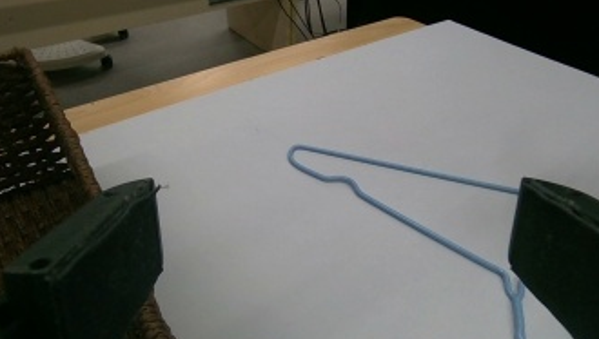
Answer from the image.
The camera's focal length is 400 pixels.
| pixel <541, 254> z-depth | 8 cm |
| nearest pick (pixel <211, 19>, pixel <469, 109>) | pixel <469, 109> |
| pixel <411, 292> depth value | 27 cm |
| pixel <362, 31>/pixel <407, 107> farther from lens | pixel <362, 31> |
| pixel <532, 69> depth from viewpoint | 54 cm |
